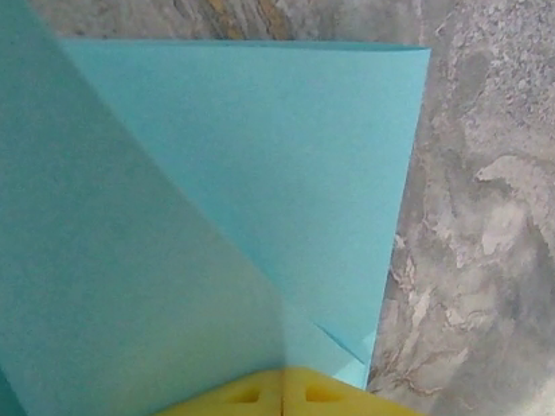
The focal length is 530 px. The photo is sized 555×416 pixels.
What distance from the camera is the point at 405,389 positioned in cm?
13.1

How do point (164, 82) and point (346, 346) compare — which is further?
point (346, 346)

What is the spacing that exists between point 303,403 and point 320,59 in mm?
49

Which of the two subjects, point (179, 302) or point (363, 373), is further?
point (363, 373)

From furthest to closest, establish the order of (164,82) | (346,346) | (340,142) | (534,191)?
1. (534,191)
2. (346,346)
3. (340,142)
4. (164,82)

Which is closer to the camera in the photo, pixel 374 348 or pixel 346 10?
pixel 346 10

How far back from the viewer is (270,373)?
0.087m

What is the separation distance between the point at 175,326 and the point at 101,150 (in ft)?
0.090

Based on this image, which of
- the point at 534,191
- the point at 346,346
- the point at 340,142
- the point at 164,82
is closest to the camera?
the point at 164,82

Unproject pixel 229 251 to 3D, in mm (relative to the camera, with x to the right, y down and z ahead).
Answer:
(-7, 6, 75)

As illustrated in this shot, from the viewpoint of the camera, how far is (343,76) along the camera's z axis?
3.06 inches

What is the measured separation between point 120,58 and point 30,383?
1.53 inches

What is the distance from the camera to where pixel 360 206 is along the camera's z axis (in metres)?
0.091

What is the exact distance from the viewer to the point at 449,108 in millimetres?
105

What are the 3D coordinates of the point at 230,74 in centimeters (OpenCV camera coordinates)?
(-0.6, -1.6, 6.5)

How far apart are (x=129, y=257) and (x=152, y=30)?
27 millimetres

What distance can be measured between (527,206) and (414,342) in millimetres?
54

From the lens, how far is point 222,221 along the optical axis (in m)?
0.072

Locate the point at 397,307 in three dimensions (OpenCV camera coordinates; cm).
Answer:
(2.6, 2.2, 11.5)

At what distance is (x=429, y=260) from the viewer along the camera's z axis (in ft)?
0.390

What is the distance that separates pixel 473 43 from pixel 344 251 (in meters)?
0.050

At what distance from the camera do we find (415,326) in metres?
0.124

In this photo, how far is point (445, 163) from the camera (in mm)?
111
